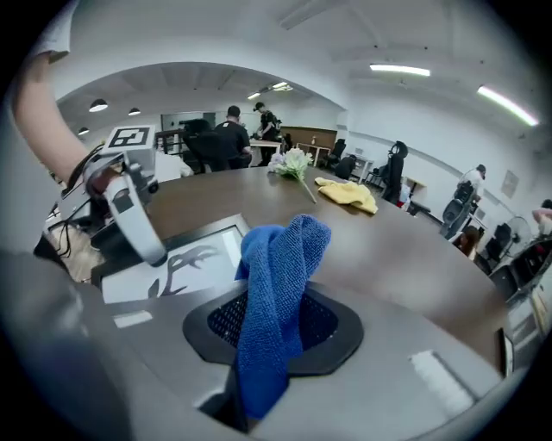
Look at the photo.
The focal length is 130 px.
### quick q: point 296,137 farther from cam than point 170,204?
yes

### Find any cloth. Give the pixel, then the depth in cm.
279,284, 7.6 cm

### Please identify which of point 277,97 and point 325,236 is nearest the camera.
point 325,236

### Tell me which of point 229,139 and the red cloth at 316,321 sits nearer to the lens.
no red cloth visible

